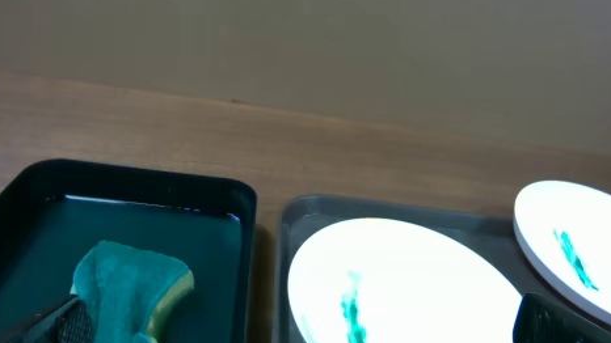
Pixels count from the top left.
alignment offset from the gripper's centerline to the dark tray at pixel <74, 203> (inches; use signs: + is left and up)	+8, -5
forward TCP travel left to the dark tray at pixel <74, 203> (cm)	24
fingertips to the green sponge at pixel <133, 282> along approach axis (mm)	138
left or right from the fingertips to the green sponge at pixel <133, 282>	left
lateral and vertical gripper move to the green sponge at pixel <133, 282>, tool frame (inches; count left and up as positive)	+4, -4
